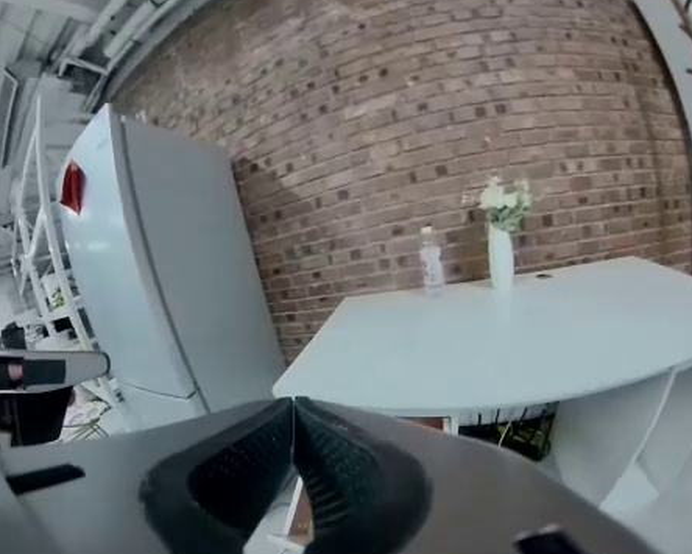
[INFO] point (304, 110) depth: 81.2 cm
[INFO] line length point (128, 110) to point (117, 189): 135.1 cm
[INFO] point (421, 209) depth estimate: 82.8 cm
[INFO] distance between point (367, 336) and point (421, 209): 49.8 cm
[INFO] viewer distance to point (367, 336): 59.9 cm
